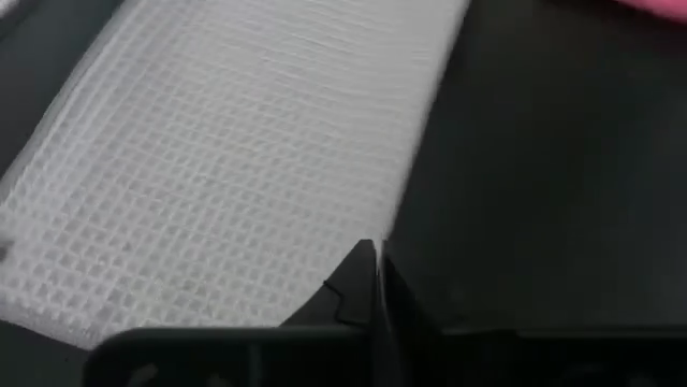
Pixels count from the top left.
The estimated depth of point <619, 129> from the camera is 21.2 centimeters.
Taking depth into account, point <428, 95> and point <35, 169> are 22.5 centimeters apart.
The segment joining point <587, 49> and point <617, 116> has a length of 5.1 centimeters.
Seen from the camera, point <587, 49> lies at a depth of 22.9 centimeters.
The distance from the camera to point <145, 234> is 17.8 centimeters.
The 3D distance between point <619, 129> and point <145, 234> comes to 28.2 centimeters.
